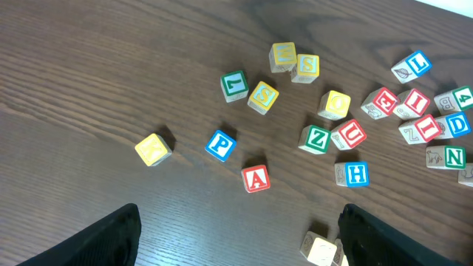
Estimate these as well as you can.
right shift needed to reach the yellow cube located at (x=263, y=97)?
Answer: Yes
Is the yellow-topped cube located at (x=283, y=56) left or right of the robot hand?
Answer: right
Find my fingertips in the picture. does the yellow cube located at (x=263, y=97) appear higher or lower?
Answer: Higher
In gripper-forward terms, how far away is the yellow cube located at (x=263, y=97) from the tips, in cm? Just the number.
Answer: 23.2
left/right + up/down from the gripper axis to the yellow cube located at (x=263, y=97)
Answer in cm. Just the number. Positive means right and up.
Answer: [3.3, -2.4]
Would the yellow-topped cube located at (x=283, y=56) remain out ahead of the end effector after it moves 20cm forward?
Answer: Yes
